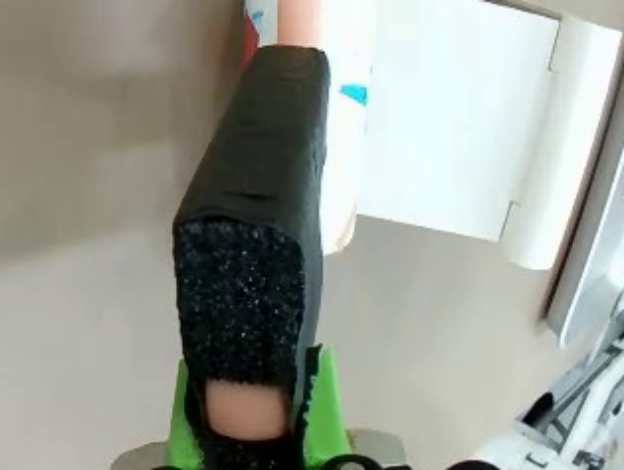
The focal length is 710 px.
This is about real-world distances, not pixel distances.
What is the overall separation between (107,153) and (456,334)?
1.218 feet

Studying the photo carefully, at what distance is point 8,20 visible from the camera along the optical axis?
6.88 inches

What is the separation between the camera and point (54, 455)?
0.257 m

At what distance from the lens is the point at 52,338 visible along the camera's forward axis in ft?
0.765

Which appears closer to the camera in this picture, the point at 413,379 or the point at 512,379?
the point at 413,379

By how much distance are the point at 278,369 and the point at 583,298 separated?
0.788 m

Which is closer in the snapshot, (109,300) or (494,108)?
(109,300)

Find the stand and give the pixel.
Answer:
(458, 131)

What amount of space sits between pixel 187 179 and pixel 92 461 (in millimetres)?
124

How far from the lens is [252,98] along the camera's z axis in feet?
0.456

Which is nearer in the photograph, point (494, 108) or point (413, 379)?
point (494, 108)

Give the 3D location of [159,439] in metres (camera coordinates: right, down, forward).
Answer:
(-0.066, 0.091, 0.303)

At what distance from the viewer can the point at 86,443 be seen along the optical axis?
0.267 m

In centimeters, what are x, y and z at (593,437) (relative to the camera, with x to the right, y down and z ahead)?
(104.7, 74.1, 244.5)

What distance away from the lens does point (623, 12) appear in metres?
0.563

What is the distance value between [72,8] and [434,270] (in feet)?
1.025

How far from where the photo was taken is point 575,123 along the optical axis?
0.281m

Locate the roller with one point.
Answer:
(304, 34)

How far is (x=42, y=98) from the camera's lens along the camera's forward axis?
193 millimetres
